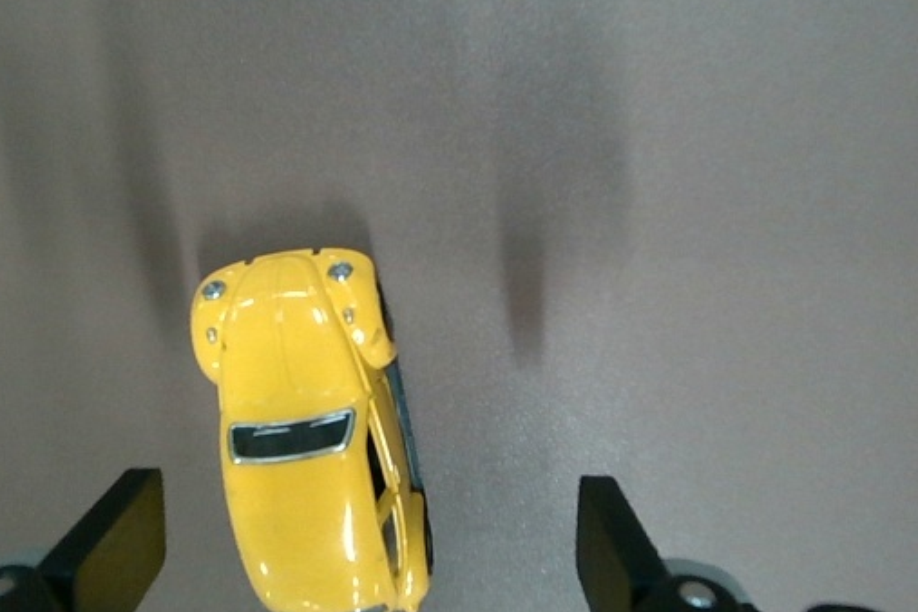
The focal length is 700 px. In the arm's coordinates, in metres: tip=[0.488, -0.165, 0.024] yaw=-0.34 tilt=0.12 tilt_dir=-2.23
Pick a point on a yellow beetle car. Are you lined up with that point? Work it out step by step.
Yellow beetle car: at (292, 339)
Spot straight below the gripper: (372, 513)
Gap right in the image ≈ -0.018 m
Gap up in the image ≈ 0.040 m
Image right, in the arm's axes = (cos(yaw), sin(yaw)) = (cos(-0.34), sin(-0.34)) = (0.943, -0.333)
Image up, in the arm's axes = (-sin(yaw), cos(yaw)) = (0.333, 0.943)
Move = gap right × image right + gap up × image up = -0.018 × (0.943, -0.333) + 0.040 × (0.333, 0.943) = (-0.004, 0.044) m
New position = tip + move = (0.488, -0.165) + (-0.004, 0.044) = (0.484, -0.121) m
Distance to move = √((-0.004)² + 0.044²) = 0.044 m
Lined up (within 0.02 m)? 0.044 ≥ 0.02, so no
